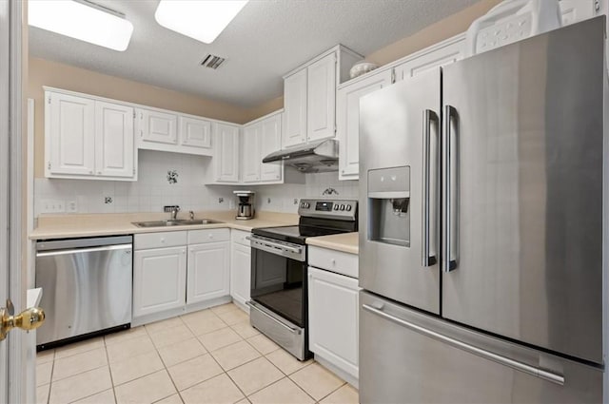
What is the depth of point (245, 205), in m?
3.707
